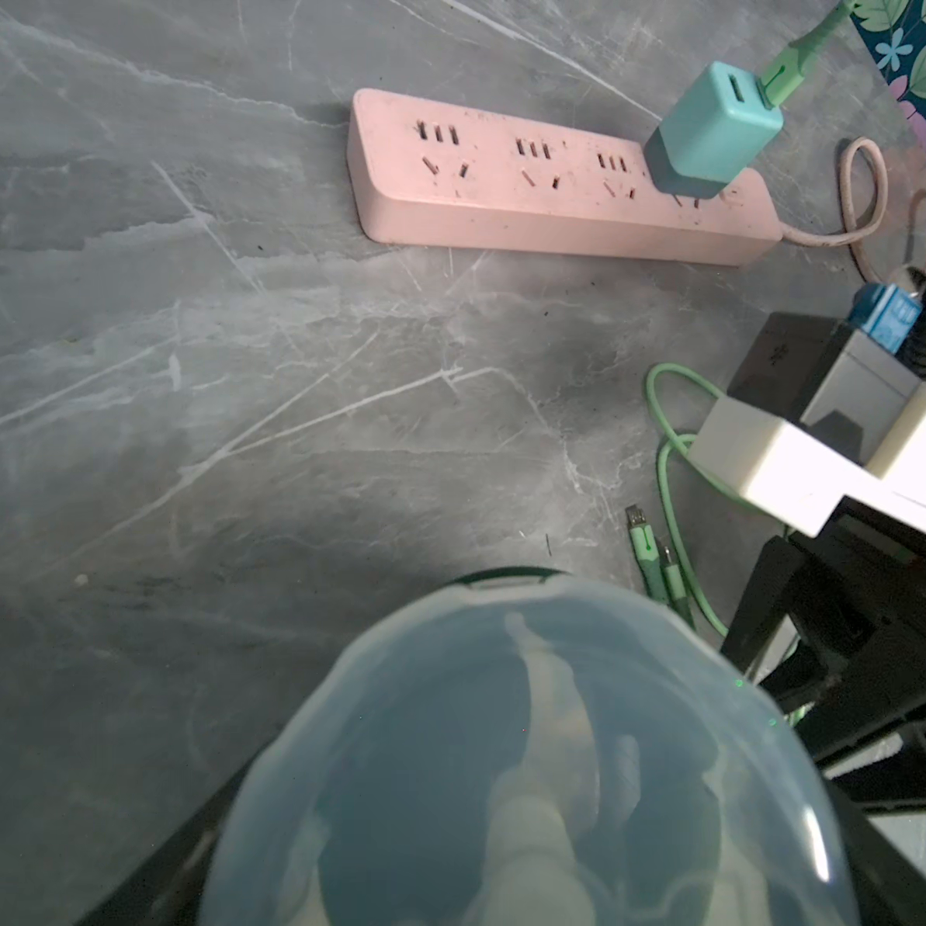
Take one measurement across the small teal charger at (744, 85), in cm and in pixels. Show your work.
Actual size ≈ 3.7 cm
Edges: (717, 61), (784, 120)
Apparent size = √((784 - 717)² + (120 - 61)²) = 89 px
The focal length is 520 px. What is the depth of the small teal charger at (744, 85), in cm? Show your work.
Depth = focal length × actual size / apparent size = 520 × 3.7 / 89 = 21.6 cm
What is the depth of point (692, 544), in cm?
23.9
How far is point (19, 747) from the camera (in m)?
0.125
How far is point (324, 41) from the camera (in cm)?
22.2
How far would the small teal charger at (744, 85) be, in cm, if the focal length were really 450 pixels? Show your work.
Depth = focal length × actual size / apparent size = 450 × 3.7 / 89 = 18.7 cm
